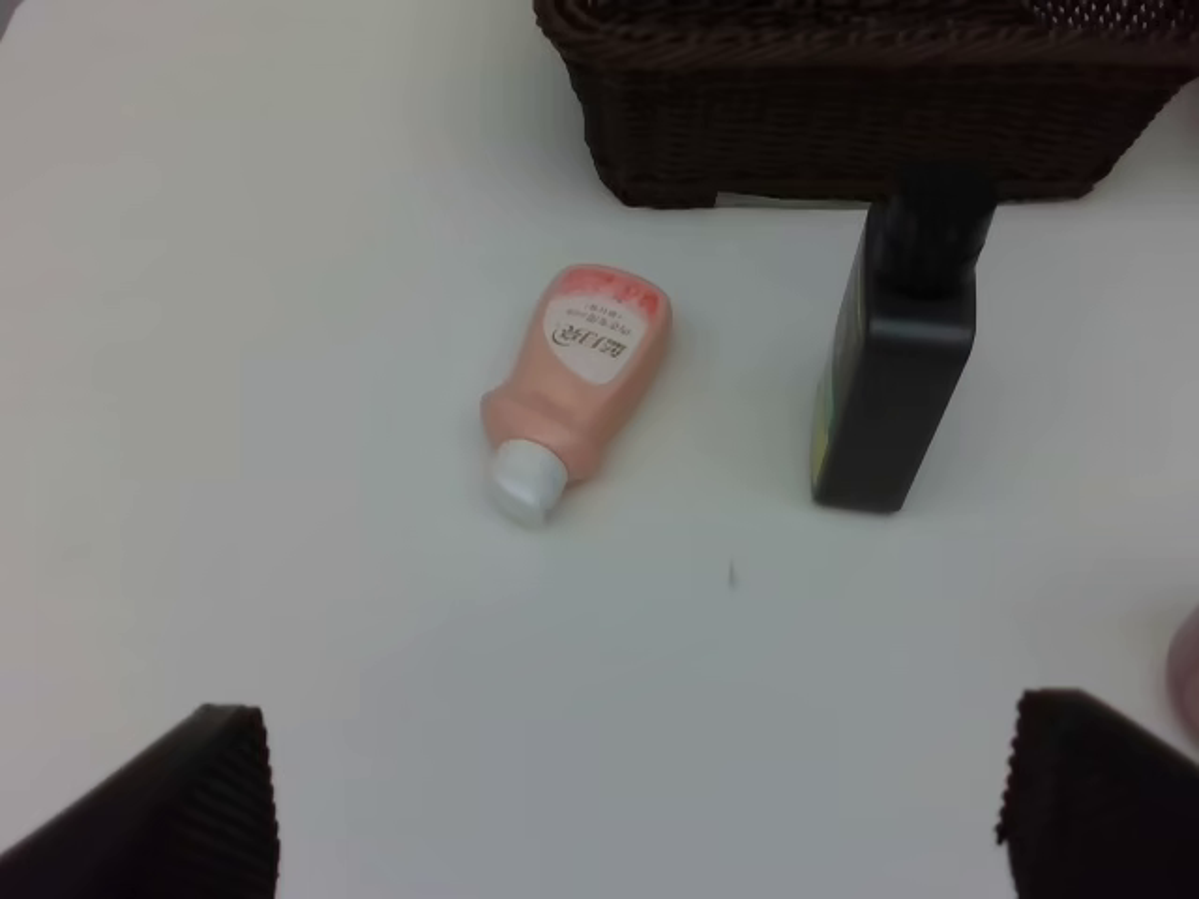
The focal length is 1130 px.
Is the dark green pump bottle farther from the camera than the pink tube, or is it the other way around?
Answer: The pink tube
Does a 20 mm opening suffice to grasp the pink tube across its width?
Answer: No
